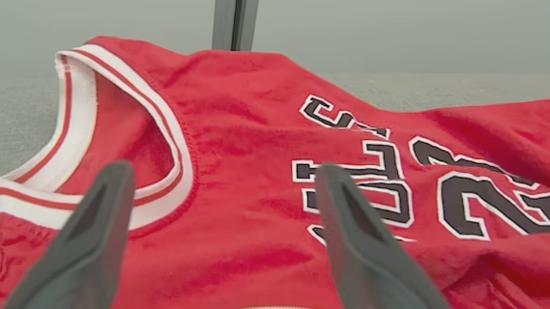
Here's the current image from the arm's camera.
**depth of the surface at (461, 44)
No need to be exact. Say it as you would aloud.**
Eighty centimetres

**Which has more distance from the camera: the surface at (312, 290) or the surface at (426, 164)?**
The surface at (426, 164)

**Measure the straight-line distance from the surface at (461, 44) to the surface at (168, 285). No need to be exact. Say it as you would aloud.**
Seventy-five centimetres

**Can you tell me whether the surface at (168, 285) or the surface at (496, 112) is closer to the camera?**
The surface at (168, 285)

